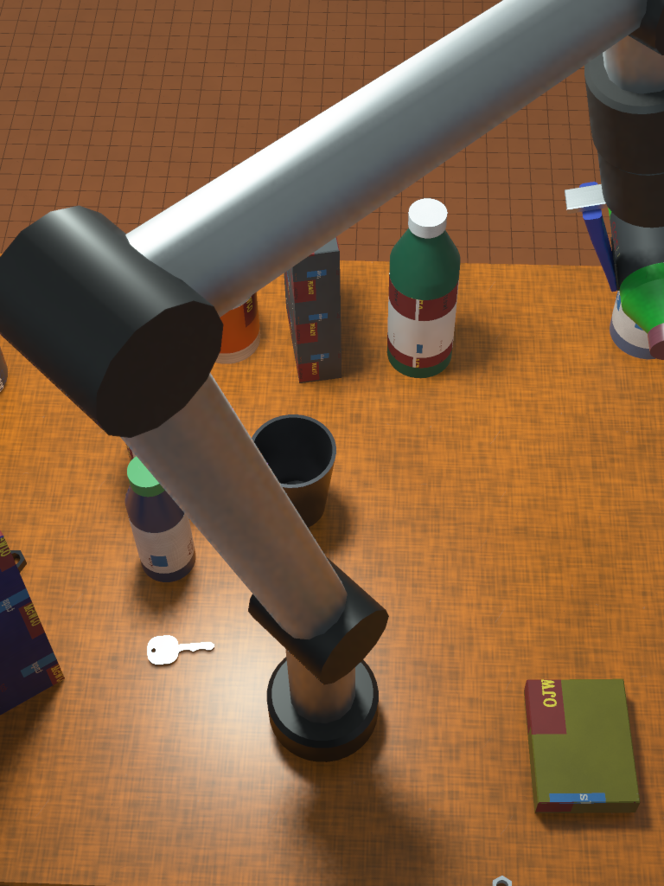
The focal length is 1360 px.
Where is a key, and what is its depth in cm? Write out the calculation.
Position in the image: (171, 650)
Opposite edges: (148, 650), (210, 650)
Size in pixels = 210 - 148 = 62 px
Physical size ~ 4.8 cm
Depth = focal length * physical size / size in pixels = 1360 * 4.8 / 62 = 105.3 cm
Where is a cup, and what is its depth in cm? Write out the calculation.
Position in the image: (299, 460)
Opposite edges: (279, 416), (327, 493)
Size in pixels = sqrt((327 - 279)**2 + (493 - 416)**2) = 91 px
Physical size ~ 7.1 cm
Depth = focal length * physical size / size in pixels = 1360 * 7.1 / 91 = 106.1 cm
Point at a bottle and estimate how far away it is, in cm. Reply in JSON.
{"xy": [158, 527], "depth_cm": 100.9}
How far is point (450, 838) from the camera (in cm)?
96.2
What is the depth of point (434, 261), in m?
1.076
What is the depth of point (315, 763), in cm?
99.4
